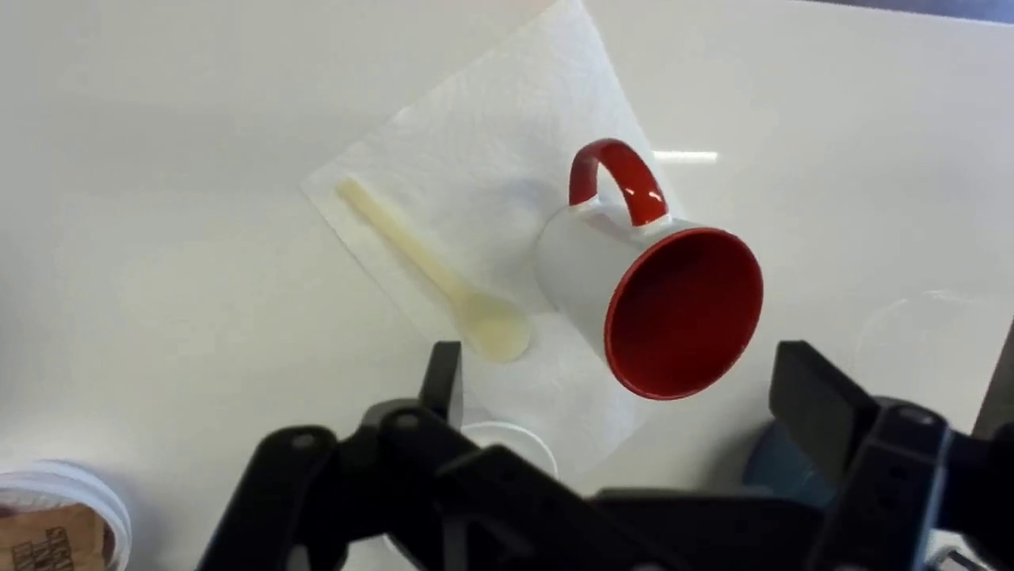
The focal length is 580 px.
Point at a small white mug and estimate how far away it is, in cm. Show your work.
Location: (688, 284)
Endpoints: (561, 211), (737, 358)
Span in the image = sqrt((737 - 561)**2 + (358 - 211)**2) = 229 px
Physical span ~ 12.7 cm
Distance = focal length * physical span / span in the image = 580 * 12.7 / 229 = 32.2 cm
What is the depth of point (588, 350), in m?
0.396
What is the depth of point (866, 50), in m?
0.385
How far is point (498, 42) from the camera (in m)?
0.309
